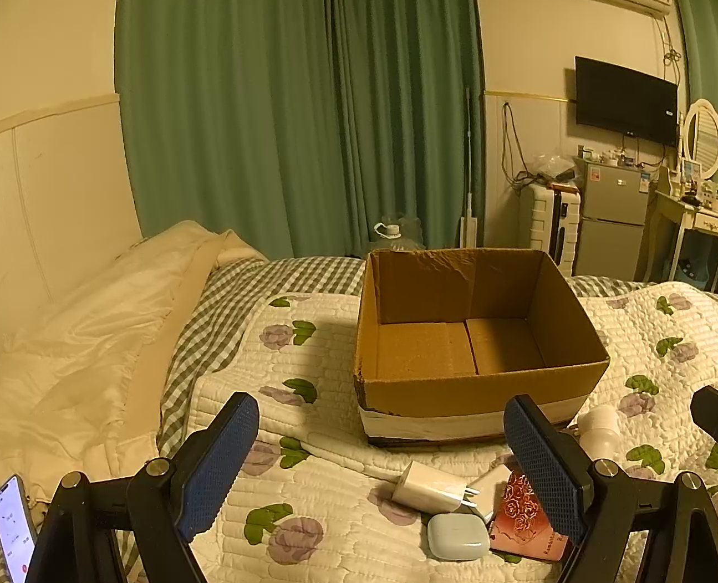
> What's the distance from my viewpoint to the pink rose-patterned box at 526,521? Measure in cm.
20.3 cm
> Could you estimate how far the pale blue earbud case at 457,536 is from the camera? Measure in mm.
203 mm
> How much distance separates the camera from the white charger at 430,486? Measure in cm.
23.3 cm
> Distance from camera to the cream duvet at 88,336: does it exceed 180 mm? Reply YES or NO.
YES
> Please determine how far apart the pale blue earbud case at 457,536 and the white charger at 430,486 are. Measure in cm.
4.8 cm
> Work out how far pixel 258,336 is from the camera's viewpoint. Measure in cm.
43.7 cm
